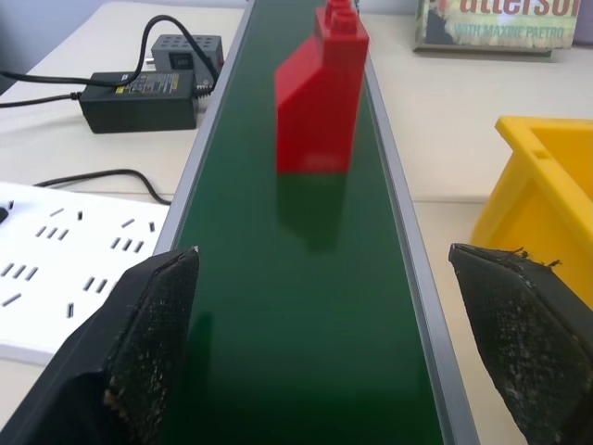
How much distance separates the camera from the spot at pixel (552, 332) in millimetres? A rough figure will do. 63mm
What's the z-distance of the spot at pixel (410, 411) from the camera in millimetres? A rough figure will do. 93mm
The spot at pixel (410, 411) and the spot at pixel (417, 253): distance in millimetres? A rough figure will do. 55mm
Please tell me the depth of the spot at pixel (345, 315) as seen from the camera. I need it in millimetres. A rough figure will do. 112mm
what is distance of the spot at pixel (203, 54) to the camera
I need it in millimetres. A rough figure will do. 303mm
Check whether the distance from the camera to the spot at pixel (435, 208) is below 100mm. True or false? false
